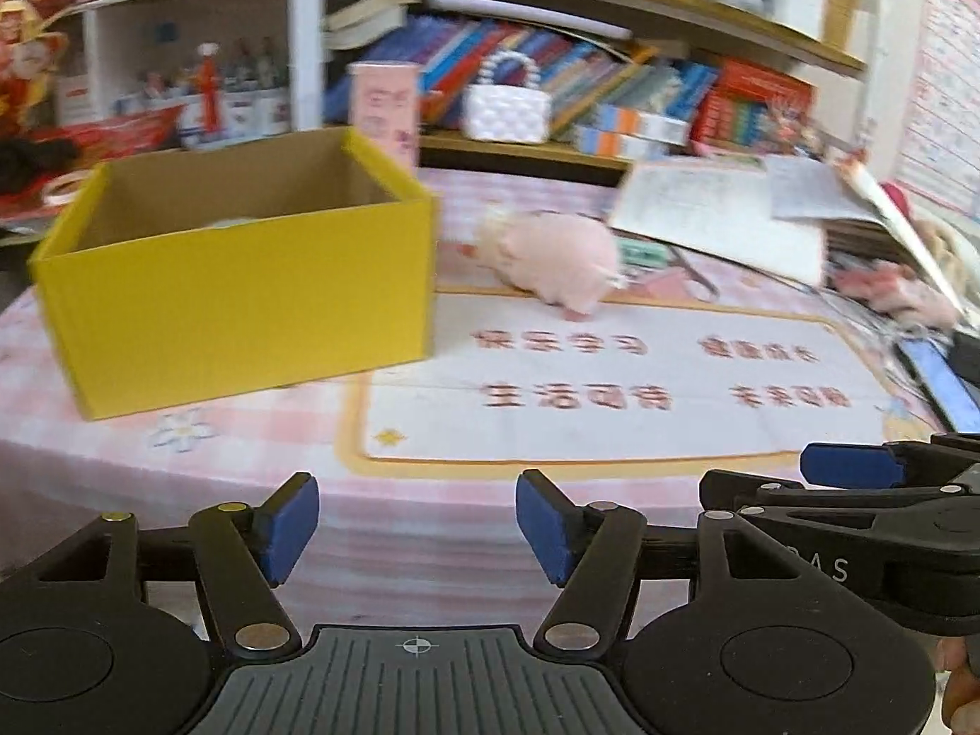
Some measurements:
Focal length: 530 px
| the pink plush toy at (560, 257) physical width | 8 cm |
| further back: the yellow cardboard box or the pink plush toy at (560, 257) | the pink plush toy |
